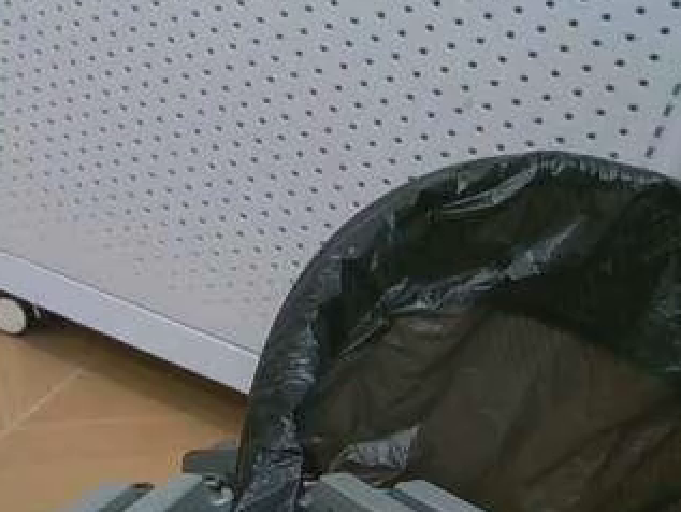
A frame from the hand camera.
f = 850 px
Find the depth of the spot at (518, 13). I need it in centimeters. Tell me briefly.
The camera is separated from the spot at (518, 13) by 55.6 centimeters.
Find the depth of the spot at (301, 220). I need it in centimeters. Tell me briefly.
The camera is separated from the spot at (301, 220) by 65.2 centimeters.
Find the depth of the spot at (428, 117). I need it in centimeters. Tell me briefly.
The camera is separated from the spot at (428, 117) by 59.5 centimeters.
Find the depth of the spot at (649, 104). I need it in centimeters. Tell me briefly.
The camera is separated from the spot at (649, 104) by 55.5 centimeters.
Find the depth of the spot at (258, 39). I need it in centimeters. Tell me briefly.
The camera is separated from the spot at (258, 39) by 61.1 centimeters.
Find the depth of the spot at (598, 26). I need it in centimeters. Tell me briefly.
The camera is separated from the spot at (598, 26) by 54.5 centimeters.
